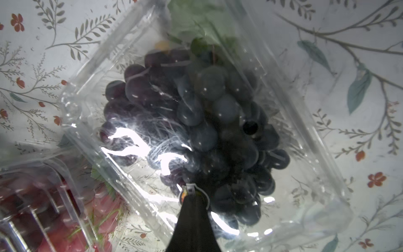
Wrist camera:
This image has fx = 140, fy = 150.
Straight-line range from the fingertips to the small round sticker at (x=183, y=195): 0.5 in.
